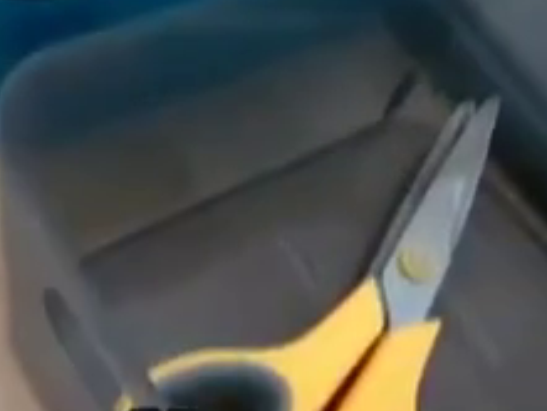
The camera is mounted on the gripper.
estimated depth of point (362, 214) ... 28 cm
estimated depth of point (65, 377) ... 19 cm
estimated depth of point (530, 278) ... 29 cm
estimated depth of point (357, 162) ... 29 cm
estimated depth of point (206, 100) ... 28 cm
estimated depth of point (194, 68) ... 26 cm
